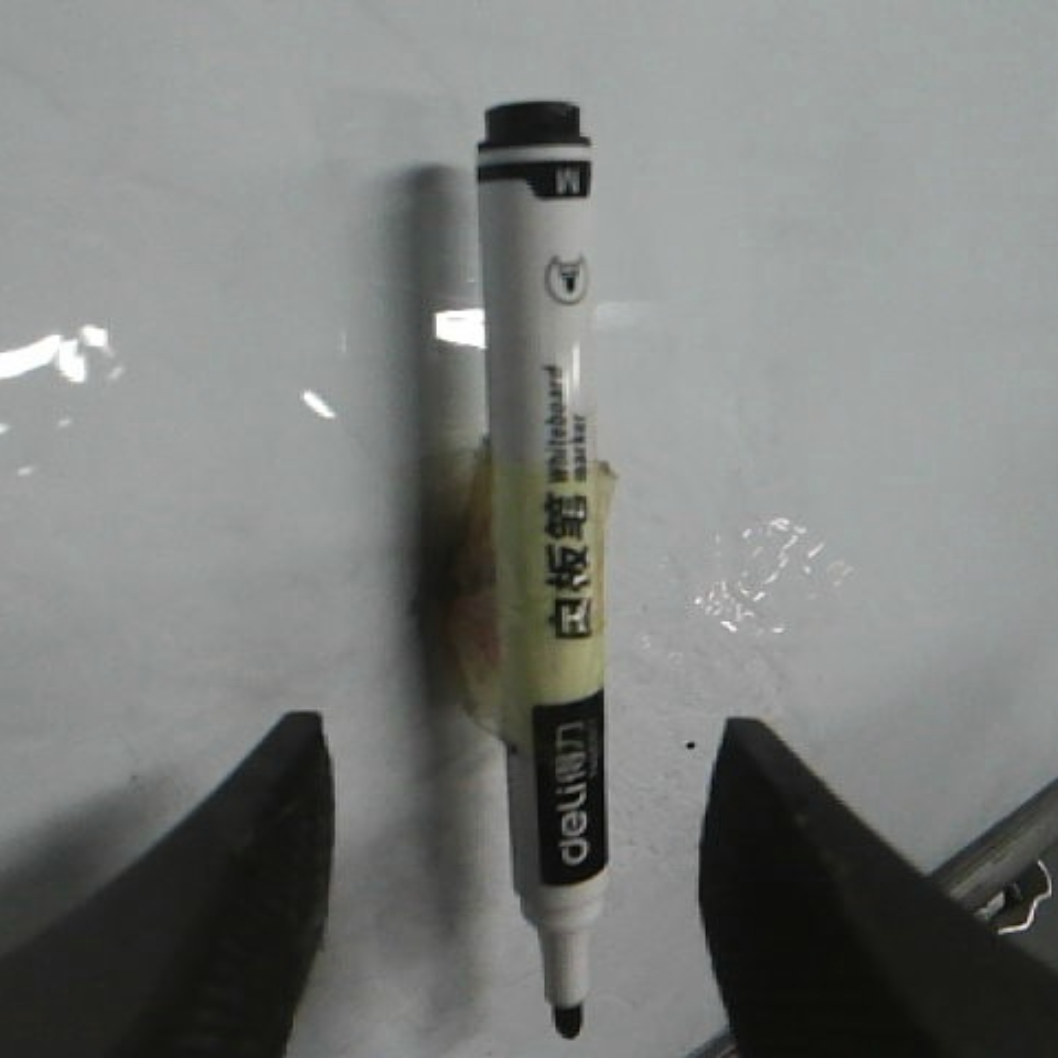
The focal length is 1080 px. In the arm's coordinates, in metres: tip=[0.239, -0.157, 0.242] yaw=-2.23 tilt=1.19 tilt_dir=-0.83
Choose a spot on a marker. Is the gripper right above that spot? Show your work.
Marker: pixel (552, 596)
Going straight down, the gripper lands at: (326, 1011)
Gap right in the image: about 0.008 m
Gap up in the image: about 0.035 m
Image right, in the arm's axes = (cos(yaw), sin(yaw)) = (cos(-2.23), sin(-2.23)) = (-0.612, -0.790)
Image up, in the arm's axes = (-sin(yaw), cos(yaw)) = (0.790, -0.612)
Move = gap right * image right + gap up * image up = 0.008 * (-0.612, -0.790) + 0.035 * (0.790, -0.612) = (0.023, -0.028) m
New position = tip + move = (0.239, -0.157) + (0.023, -0.028) = (0.262, -0.185) m
Length of the move = sqrt(0.023^2 + (-0.028)^2) = 0.036 m
Lined up (within 0.02 m)? 0.036 >= 0.02, so no
